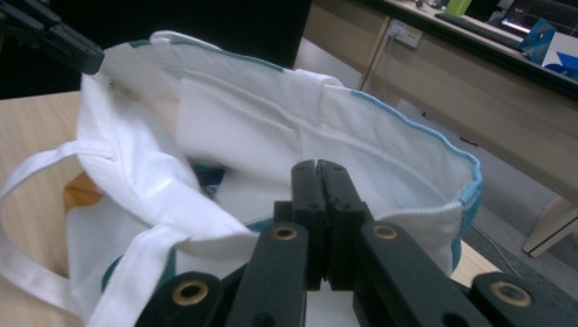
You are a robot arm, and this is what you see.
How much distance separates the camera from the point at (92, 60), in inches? 10.0in
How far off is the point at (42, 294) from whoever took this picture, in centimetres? 28.0cm
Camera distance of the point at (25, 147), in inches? 16.1in
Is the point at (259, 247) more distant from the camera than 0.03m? yes
